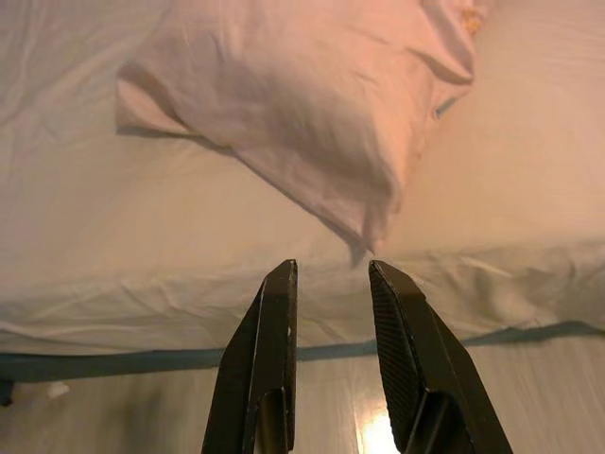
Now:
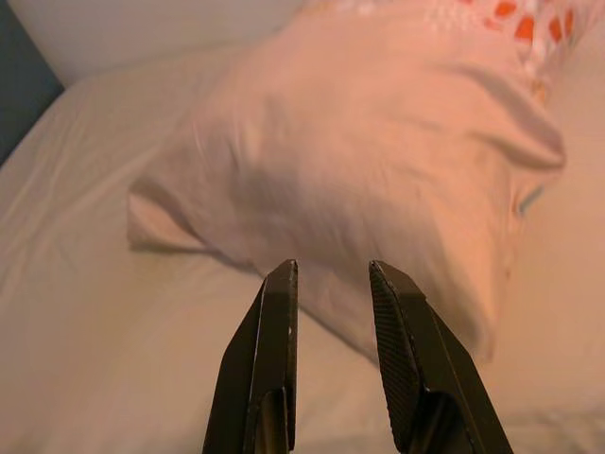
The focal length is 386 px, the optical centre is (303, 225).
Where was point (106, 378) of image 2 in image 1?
[111, 231]
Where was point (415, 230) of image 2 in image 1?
[359, 119]
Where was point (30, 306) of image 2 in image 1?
[29, 176]
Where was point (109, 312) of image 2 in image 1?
[105, 182]
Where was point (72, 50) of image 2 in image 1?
out of view
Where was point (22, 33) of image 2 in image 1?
out of view
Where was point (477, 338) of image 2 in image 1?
[391, 194]
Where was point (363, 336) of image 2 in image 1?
[315, 201]
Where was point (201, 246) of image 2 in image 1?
[186, 131]
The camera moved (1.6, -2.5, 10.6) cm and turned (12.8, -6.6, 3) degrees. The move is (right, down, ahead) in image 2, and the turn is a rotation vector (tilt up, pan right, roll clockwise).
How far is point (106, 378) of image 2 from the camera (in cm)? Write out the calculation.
Match in image 1: (111, 231)
Lens distortion: small
Corrected for the turn = (111, 231) rotated by (-12.8, 6.6, -3) degrees = (162, 325)
Disparity in x = 162 - 106 = 56 px
Pixels from centre = 162 - 303 = -141 px
Depth = (focal length * move right - pixels from centre * move ahead) / disparity = (386 * 1.6 - (-141) * 10.6) / 56 = (617.6 - (-1494.6)) / 56 = 2112.2 / 56 = 37.7 cm
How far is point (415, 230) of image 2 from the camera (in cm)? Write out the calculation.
Match in image 1: (359, 119)
Lens distortion: small
Corrected for the turn = (359, 119) rotated by (-12.8, 6.6, -3) degrees = (399, 203)
Disparity in y = 203 - 230 = -27 px
Pixels from centre = 203 - 225 = -22 px
Depth = (focal length * move down - pixels from centre * move ahead) / disparity = (386 * (-2.5) - (-22) * 10.6) / (-27) = (-965 - (-233.2)) / (-27) = -731.8 / (-27) = 27.1 cm
